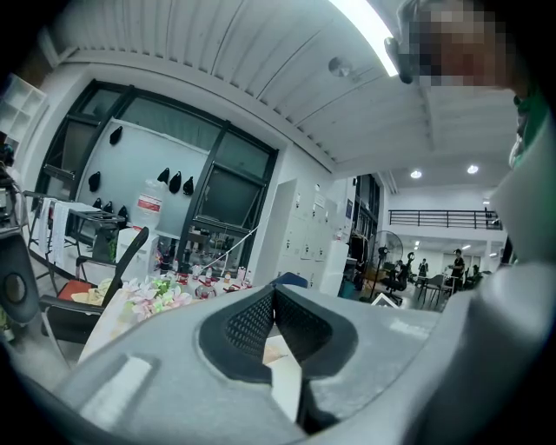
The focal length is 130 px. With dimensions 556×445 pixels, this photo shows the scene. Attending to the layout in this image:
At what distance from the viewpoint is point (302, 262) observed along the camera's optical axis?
1543 mm

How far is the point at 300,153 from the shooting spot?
207.5 cm

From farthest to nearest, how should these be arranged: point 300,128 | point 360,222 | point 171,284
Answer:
point 360,222 > point 300,128 > point 171,284

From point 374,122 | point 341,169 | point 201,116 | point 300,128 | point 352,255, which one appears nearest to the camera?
point 374,122

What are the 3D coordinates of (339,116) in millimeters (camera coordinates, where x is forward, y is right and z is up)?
(1437, 885, 1457)

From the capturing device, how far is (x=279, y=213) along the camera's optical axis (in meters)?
1.58

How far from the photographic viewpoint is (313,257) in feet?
5.39

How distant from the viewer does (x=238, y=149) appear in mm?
1915

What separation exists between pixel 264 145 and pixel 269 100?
2.366 ft

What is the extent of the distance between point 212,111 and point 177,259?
206.3 cm

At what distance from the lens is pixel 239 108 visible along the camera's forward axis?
1.44 meters

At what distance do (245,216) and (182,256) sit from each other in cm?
109.9

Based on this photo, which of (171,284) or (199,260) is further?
(199,260)

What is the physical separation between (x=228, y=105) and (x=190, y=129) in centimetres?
65.1

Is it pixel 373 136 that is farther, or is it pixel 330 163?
pixel 330 163

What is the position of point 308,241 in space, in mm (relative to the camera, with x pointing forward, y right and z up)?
(1581, 410, -256)

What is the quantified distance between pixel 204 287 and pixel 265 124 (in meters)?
2.22

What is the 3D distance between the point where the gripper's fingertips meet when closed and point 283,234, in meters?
1.30

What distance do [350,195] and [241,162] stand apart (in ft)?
8.80

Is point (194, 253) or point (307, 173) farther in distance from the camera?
point (307, 173)

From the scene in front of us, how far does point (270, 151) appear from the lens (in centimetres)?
213.6

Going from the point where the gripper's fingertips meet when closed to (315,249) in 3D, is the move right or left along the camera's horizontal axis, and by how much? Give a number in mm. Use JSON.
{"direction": "right", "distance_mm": 518}

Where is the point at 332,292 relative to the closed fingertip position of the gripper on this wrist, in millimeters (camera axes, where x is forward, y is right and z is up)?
(1762, 908, -1114)

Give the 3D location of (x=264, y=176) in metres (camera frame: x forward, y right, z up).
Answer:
(2.160, -0.189, 0.742)

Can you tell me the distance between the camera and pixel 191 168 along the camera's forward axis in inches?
59.15

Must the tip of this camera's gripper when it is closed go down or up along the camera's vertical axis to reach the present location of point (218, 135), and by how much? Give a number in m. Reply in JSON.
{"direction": "up", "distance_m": 1.256}

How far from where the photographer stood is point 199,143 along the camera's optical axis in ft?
5.12
